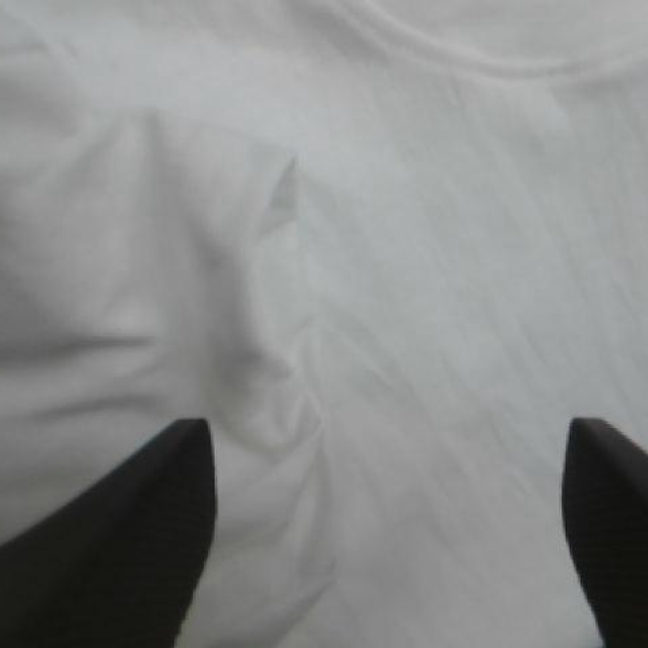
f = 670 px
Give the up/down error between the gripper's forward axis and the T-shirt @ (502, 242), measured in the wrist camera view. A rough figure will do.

18 millimetres up

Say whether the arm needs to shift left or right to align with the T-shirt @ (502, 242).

Right

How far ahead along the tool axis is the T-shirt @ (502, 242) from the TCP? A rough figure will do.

~79 millimetres

